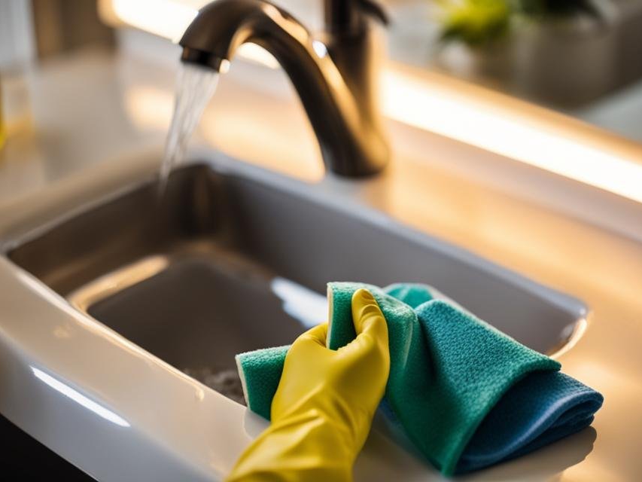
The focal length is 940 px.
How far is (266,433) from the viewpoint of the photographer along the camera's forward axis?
1.87 feet

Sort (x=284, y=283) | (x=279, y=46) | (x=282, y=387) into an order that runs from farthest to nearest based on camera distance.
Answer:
(x=284, y=283), (x=279, y=46), (x=282, y=387)

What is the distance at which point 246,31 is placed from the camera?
789 mm

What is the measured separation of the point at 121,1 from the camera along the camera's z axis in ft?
4.25

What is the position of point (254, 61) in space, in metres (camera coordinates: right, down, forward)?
(-0.08, -0.23, 1.21)

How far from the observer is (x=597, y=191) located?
0.89m

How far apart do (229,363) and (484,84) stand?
420 mm

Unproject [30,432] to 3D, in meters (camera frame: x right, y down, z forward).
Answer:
(-0.22, 0.14, 0.70)

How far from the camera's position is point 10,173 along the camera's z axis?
1011 millimetres

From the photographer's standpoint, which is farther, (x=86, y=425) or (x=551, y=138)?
(x=551, y=138)

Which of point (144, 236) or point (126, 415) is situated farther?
point (144, 236)

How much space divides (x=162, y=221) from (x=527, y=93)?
43 cm

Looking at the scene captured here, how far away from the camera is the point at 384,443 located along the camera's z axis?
2.06 feet

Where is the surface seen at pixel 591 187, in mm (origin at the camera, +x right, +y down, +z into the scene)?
(256, -51, 897)

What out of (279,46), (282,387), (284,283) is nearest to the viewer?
(282,387)

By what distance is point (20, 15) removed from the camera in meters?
1.26

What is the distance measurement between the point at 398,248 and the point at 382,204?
0.06 meters

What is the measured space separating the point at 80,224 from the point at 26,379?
28cm

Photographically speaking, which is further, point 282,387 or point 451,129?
point 451,129

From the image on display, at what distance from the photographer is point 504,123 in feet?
3.13

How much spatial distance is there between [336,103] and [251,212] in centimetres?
18

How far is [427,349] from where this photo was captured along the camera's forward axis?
66 centimetres

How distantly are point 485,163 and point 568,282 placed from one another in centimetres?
21
